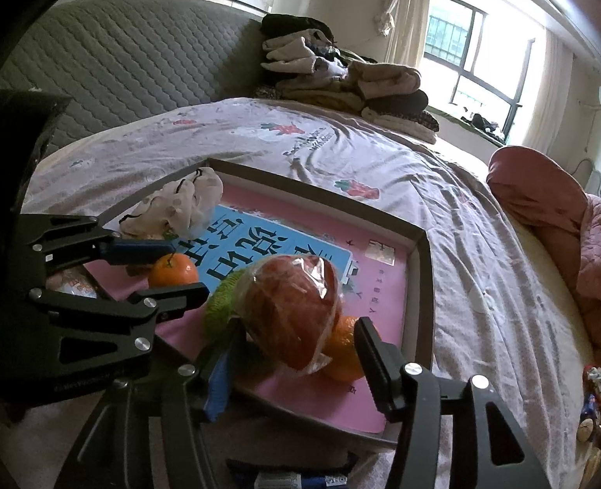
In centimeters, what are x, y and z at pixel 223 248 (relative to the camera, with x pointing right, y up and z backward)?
(-7.0, -0.3, -21.0)

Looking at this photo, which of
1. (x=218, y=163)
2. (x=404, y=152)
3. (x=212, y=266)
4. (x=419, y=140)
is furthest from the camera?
(x=419, y=140)

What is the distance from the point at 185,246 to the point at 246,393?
6.06 inches

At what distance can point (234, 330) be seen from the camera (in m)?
0.09

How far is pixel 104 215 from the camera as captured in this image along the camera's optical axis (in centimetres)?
18.1

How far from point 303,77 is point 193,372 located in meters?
1.31

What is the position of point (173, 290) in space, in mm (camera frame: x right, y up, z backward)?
(-71, -25, -119)

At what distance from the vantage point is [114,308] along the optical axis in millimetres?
81

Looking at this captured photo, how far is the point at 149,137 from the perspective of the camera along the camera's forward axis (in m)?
0.43

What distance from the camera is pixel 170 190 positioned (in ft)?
0.61

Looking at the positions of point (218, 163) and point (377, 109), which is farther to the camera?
point (377, 109)

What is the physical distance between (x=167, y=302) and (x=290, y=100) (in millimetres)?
1255

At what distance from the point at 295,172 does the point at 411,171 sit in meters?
0.27

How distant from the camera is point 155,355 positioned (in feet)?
0.40

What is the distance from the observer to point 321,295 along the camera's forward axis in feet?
0.32

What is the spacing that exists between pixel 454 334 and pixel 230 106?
85.9cm

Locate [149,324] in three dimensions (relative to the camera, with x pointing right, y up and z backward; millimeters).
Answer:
(-70, -36, -90)

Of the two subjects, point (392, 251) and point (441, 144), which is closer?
point (392, 251)

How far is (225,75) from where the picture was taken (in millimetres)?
907

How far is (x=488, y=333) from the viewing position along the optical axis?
0.553 feet

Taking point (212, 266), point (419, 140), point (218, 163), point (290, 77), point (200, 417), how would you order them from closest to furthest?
point (200, 417)
point (212, 266)
point (218, 163)
point (419, 140)
point (290, 77)

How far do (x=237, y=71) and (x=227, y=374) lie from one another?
1318 mm

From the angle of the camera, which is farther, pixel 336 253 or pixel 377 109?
pixel 377 109
